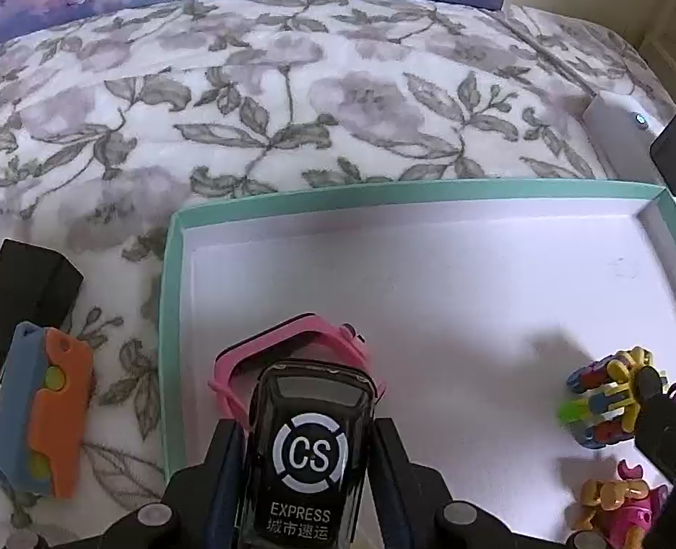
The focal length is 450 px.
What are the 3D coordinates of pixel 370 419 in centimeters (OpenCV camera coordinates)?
(0.8, 3.6, 10.5)

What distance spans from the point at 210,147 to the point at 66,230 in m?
0.10

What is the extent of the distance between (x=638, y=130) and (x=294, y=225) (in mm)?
258

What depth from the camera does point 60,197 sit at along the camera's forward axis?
8.85 inches

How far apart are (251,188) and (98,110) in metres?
0.13

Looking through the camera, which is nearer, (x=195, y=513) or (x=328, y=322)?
(x=195, y=513)

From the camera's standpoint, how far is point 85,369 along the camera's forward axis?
169 mm

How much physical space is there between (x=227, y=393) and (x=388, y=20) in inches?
12.84

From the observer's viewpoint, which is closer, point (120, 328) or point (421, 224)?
point (120, 328)

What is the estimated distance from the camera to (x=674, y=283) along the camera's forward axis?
0.23m

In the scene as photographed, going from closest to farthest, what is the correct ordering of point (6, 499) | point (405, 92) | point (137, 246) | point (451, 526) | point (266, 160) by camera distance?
point (451, 526) < point (6, 499) < point (137, 246) < point (266, 160) < point (405, 92)

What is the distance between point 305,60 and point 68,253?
0.672 ft

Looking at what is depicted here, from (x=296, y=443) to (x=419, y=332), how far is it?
0.11 metres

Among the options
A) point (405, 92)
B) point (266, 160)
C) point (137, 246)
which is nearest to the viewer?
point (137, 246)

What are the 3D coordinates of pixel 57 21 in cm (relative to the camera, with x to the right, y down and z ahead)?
(-27.3, -26.8, 32.9)

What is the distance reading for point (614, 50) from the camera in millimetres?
376

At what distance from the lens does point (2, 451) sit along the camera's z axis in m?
0.12

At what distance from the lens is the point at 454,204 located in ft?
0.72

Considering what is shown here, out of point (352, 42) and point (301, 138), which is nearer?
point (301, 138)

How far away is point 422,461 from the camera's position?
169mm

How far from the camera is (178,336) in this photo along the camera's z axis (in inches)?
6.73

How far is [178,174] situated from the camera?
0.23 m

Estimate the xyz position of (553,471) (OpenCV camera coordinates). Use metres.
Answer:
(0.100, 0.086, 0.170)
